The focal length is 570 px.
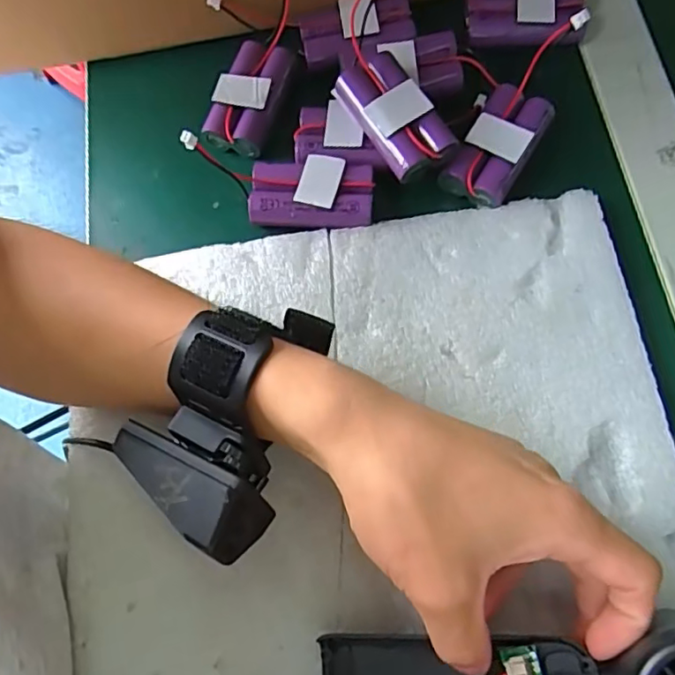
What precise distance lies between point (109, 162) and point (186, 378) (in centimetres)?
19.4

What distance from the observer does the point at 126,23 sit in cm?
34.0

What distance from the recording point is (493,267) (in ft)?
0.956

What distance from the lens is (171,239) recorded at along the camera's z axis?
32.3 centimetres

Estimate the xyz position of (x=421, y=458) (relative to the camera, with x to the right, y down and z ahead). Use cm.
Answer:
(2.8, 4.0, 18.9)

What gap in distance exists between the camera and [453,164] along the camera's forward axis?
1.008ft

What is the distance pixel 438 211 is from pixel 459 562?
18.7 cm

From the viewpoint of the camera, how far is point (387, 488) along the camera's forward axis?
186 mm

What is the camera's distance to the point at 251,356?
0.206 metres

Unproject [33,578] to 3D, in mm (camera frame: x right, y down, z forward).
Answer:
(-133, 106, 247)

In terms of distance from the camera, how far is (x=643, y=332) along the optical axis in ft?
0.910

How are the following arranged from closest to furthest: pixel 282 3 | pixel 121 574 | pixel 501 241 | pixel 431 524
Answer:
pixel 431 524 < pixel 121 574 < pixel 501 241 < pixel 282 3

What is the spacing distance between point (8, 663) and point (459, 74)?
352 mm

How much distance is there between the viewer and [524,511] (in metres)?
0.189

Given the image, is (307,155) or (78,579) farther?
(307,155)

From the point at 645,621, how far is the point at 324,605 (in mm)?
125

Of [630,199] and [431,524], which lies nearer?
[431,524]

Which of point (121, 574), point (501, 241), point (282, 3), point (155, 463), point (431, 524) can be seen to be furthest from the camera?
point (282, 3)

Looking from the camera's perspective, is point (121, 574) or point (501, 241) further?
point (501, 241)

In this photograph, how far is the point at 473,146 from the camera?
1.010ft

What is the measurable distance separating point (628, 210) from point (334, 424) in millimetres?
214

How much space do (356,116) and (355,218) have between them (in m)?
0.058

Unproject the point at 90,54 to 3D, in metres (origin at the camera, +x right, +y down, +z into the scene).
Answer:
(-0.153, -0.175, 0.360)
